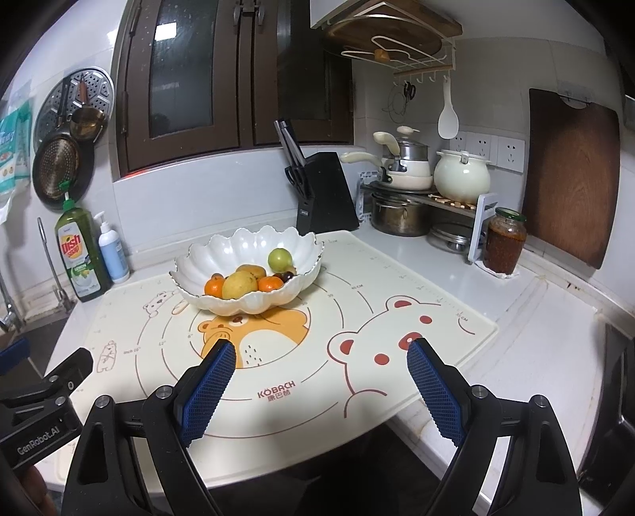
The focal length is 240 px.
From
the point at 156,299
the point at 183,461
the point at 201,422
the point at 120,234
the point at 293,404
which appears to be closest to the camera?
the point at 183,461

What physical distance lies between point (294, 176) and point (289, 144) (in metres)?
0.097

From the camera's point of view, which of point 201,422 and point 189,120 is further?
point 189,120

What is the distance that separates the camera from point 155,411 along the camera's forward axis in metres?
0.058

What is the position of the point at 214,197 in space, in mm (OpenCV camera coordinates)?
(-285, -203, 593)

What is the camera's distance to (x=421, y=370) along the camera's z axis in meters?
0.095

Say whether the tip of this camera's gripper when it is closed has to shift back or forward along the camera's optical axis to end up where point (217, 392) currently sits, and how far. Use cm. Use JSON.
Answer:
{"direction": "back", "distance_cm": 4.0}

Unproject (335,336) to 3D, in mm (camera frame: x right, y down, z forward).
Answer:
(20, 89, 335)

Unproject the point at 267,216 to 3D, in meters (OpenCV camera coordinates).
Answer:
(-0.156, -0.164, 0.692)

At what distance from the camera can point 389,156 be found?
63.0 centimetres

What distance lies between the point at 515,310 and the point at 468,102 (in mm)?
594

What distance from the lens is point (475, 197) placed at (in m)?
0.498

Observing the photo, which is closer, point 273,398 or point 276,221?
point 273,398

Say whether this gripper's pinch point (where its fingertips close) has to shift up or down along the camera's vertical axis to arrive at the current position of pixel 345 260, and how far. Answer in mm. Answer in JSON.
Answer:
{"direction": "up", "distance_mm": 63}

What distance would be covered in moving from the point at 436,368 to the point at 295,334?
0.273 m

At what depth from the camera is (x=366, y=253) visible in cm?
57.9

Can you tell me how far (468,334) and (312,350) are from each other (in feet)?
0.772

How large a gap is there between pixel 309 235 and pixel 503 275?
45.3 centimetres

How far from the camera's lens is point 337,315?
37.6 centimetres

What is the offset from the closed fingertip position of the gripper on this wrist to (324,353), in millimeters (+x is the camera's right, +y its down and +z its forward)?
(3, 68, 177)

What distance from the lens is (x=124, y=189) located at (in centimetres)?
44.9

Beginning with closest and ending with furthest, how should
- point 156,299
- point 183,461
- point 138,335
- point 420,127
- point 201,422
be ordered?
point 183,461, point 201,422, point 138,335, point 156,299, point 420,127

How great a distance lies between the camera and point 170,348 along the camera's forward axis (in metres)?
0.304

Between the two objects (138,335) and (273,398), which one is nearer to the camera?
(273,398)

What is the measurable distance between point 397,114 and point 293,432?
86.9cm

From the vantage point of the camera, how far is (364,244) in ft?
2.046

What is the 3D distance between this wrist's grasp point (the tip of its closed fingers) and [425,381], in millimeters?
59
